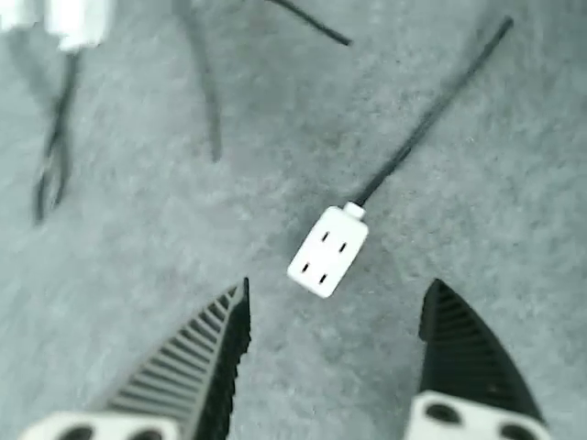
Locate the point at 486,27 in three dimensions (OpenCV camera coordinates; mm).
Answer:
(112, -111, 238)

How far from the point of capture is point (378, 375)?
0.261 meters

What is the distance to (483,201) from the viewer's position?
0.244 metres

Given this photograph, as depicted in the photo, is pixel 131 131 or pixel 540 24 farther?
pixel 131 131

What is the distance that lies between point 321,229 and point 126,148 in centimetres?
14.7

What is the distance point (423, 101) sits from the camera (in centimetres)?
24.7

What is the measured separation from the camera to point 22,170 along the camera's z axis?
0.299 metres

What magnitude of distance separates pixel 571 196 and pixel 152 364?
0.791 ft

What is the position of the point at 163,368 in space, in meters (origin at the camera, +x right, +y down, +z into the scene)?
(-0.028, 0.032, 0.090)

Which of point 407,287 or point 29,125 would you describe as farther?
point 29,125

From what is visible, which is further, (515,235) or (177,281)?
(177,281)

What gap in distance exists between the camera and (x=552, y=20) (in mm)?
231

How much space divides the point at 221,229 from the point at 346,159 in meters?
0.094

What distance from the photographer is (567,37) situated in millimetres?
230

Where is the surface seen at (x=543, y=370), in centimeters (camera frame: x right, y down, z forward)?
(14.8, 8.8, 24.3)

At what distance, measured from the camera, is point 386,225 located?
0.255 meters

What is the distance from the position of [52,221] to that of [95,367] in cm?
10.8

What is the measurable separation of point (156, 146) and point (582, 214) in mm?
264

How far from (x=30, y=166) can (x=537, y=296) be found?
1.133ft

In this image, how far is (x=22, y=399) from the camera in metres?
0.306

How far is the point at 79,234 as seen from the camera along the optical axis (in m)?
0.293
